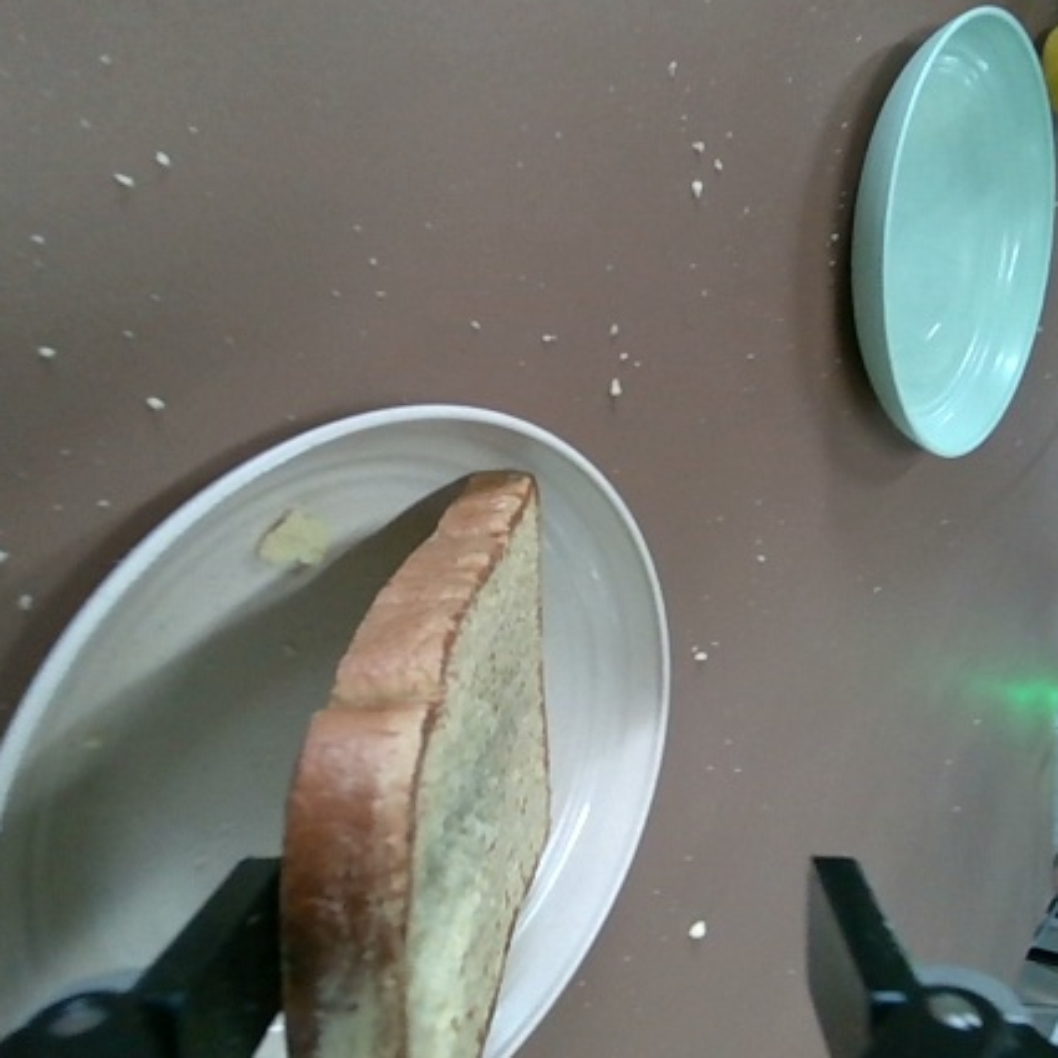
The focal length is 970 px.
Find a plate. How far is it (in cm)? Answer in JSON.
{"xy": [957, 185], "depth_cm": 47.1}
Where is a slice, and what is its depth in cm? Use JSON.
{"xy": [419, 797], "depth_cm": 14.7}
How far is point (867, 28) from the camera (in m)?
0.40
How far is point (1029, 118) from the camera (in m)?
0.48
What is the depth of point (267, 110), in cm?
21.1
